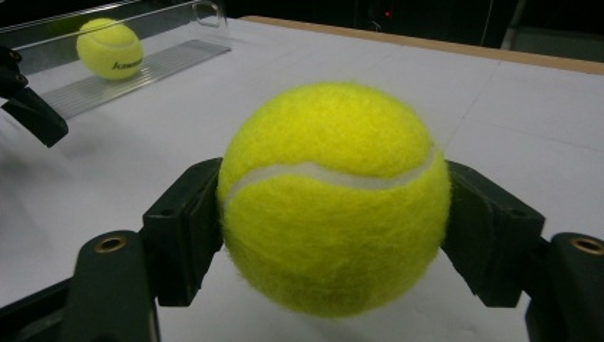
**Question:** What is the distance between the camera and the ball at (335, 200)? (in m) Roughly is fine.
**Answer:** 0.05 metres

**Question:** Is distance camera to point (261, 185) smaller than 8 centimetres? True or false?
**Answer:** true

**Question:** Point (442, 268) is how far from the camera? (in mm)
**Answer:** 159 millimetres

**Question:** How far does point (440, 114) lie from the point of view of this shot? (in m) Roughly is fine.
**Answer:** 0.27 metres

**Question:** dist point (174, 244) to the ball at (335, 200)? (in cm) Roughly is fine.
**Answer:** 3 centimetres

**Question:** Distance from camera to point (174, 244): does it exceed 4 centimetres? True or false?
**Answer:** true

